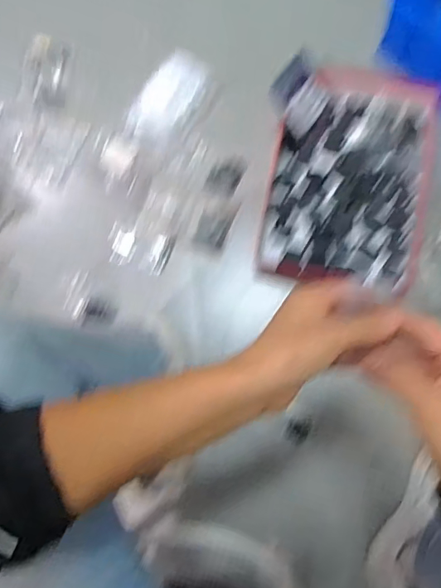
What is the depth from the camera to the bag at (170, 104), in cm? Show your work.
Opposite edges: (197, 57), (140, 140)
Real size parallel to the image plane ~ 16.6 cm
Size in the image = sqrt((197 - 140)**2 + (140 - 57)**2) = 101 px
Focal length ~ 480 px
Depth = focal length * real size / size in the image = 480 * 16.6 / 101 = 78.9 cm
